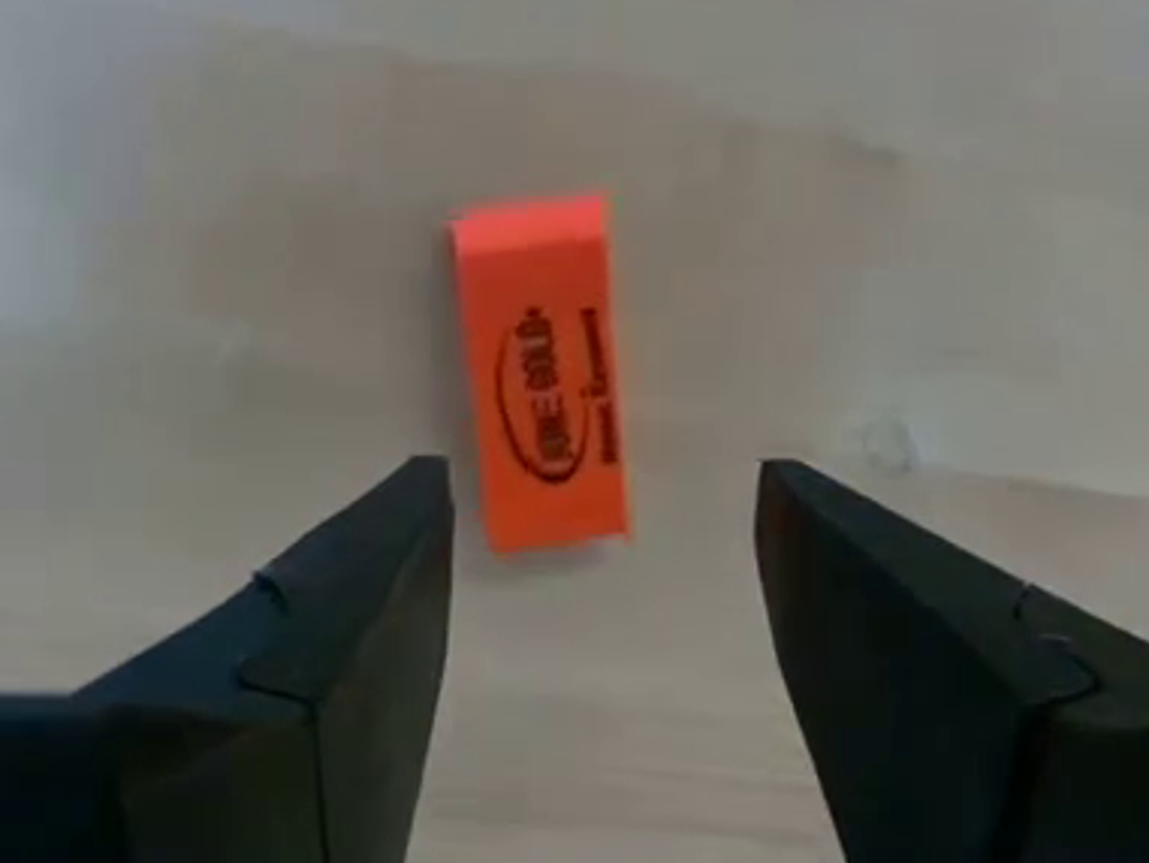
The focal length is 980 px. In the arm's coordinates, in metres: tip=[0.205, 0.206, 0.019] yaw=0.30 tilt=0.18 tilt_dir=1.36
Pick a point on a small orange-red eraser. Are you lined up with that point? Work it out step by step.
Small orange-red eraser: pixel (541, 375)
Where the gripper would land: (589, 432)
Offset right in the picture: about -0.007 m
Offset up in the picture: about 0.008 m
Picture right, in the arm's axes = (cos(yaw), sin(yaw)) = (cos(0.30), sin(0.30)) = (0.955, 0.296)
Picture up, in the arm's axes = (-sin(yaw), cos(yaw)) = (-0.296, 0.955)
Move = offset right * picture right + offset up * picture up = -0.007 * (0.955, 0.296) + 0.008 * (-0.296, 0.955) = (-0.009, 0.006) m
Target = tip + move = (0.205, 0.206) + (-0.009, 0.006) = (0.196, 0.212) m
Distance to move = sqrt((-0.009)^2 + 0.006^2) = 0.011 m
Lined up (within 0.02 m)? 0.011 < 0.02, so yes
